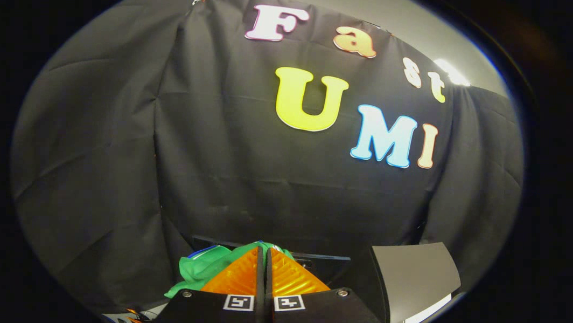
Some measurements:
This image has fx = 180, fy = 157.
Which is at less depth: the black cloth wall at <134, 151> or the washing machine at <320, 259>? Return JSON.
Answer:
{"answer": "washing machine"}
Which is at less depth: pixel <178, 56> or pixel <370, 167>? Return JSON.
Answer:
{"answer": "pixel <178, 56>"}
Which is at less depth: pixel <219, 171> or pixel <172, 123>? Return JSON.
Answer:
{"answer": "pixel <172, 123>"}
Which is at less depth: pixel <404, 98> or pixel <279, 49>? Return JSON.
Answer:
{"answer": "pixel <279, 49>"}
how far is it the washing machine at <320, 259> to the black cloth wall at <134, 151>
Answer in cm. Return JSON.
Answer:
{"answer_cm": 70.5}
